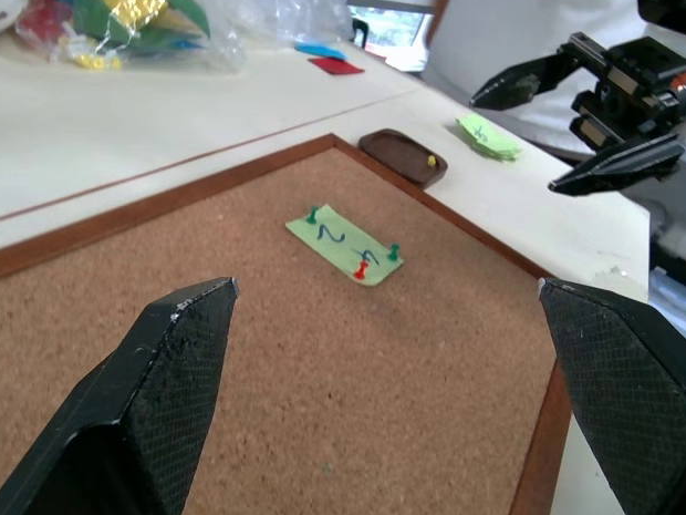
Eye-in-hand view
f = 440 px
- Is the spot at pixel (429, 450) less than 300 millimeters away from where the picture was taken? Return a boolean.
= true
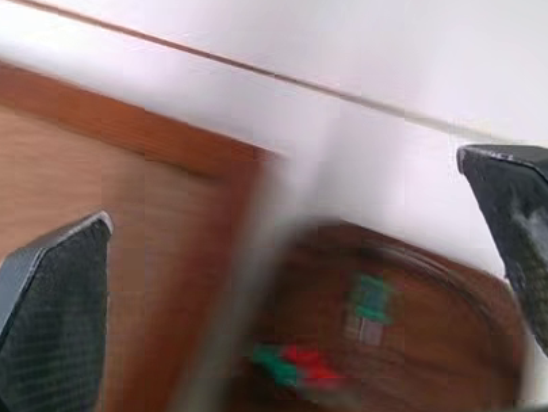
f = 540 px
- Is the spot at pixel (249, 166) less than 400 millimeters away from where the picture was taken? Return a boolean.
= true
